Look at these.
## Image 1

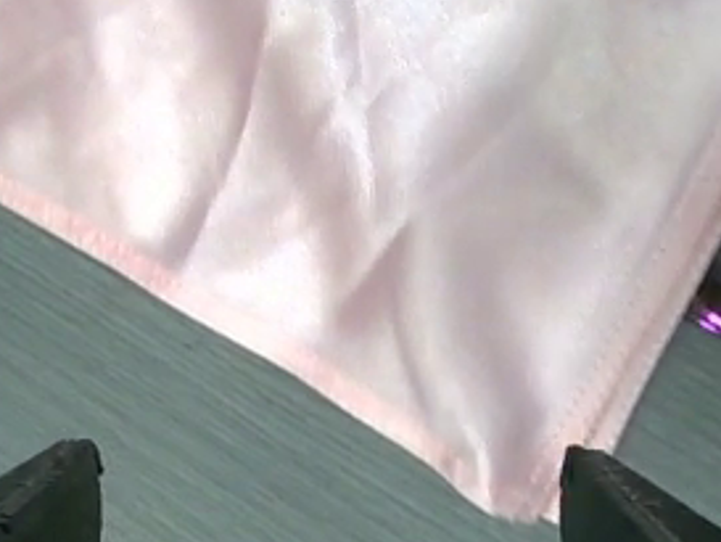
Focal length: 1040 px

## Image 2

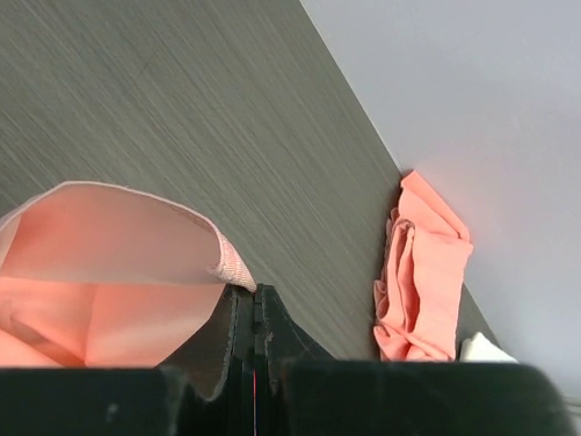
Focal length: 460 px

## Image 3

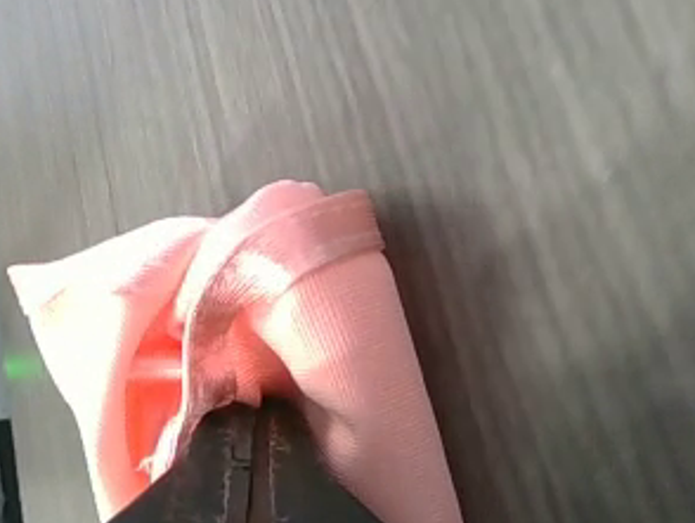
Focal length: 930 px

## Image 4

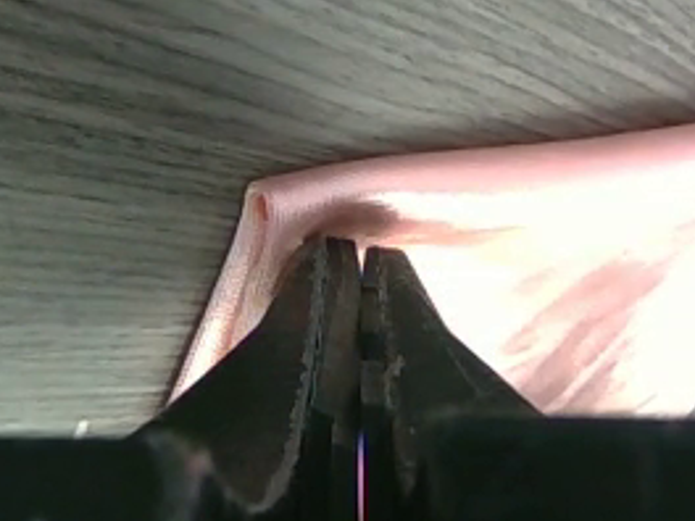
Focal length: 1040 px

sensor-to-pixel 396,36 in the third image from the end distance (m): 0.607
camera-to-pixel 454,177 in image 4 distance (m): 0.153
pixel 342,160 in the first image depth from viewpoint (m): 0.241
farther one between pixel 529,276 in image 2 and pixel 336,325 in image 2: pixel 529,276 in image 2
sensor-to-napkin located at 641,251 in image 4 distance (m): 0.219
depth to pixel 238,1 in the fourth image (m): 0.107
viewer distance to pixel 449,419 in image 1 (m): 0.245
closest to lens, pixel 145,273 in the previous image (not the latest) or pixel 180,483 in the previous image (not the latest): pixel 180,483 in the previous image (not the latest)
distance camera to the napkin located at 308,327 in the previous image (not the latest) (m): 0.119
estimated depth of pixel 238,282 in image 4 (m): 0.142
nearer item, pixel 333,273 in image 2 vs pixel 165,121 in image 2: pixel 165,121 in image 2
